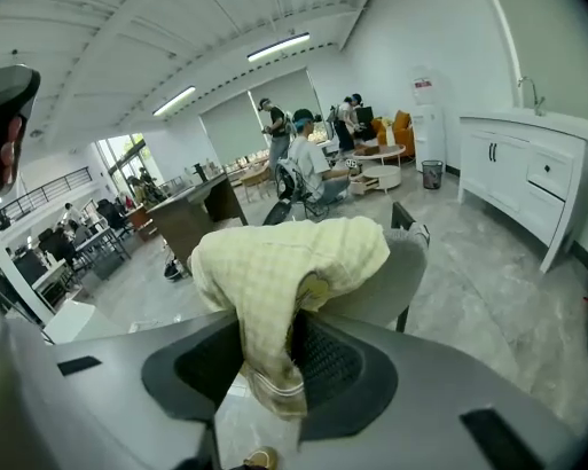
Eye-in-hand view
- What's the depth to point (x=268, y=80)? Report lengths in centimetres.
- 345.9 cm
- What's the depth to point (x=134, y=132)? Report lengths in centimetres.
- 291.6 cm
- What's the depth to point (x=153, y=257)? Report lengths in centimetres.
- 231.2 cm
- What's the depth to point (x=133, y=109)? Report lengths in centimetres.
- 232.2 cm
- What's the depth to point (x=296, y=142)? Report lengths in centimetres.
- 143.8 cm
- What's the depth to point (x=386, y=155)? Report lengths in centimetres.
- 155.3 cm
